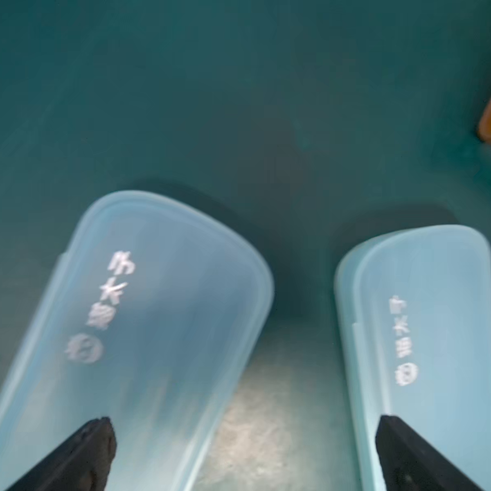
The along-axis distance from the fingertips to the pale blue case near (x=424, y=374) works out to 1.0 inches.
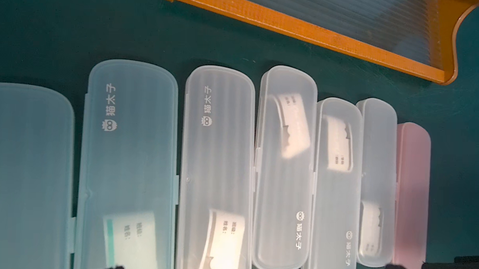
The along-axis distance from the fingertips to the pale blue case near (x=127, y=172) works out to 4.5 inches.
